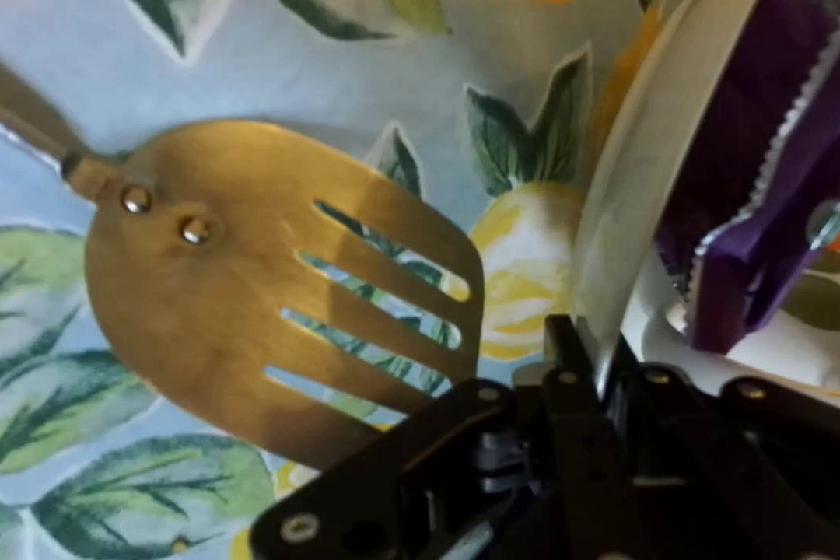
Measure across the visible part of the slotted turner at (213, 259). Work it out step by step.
Physical size ≈ 6.2 cm
Opposite edges: (149, 381), (282, 128)
Size in pixels = √((282 − 149)² + (381 − 128)²) = 286 px
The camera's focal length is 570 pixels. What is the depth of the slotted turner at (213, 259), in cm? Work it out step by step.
Depth = focal length × physical size ÷ size in pixels = 570 × 6.2 ÷ 286 = 12.4 cm
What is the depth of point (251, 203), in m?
0.124
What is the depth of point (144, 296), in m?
0.116
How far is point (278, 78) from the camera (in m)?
0.123
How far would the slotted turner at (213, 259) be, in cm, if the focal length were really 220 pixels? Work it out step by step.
Depth = focal length × physical size ÷ size in pixels = 220 × 6.2 ÷ 286 = 4.8 cm
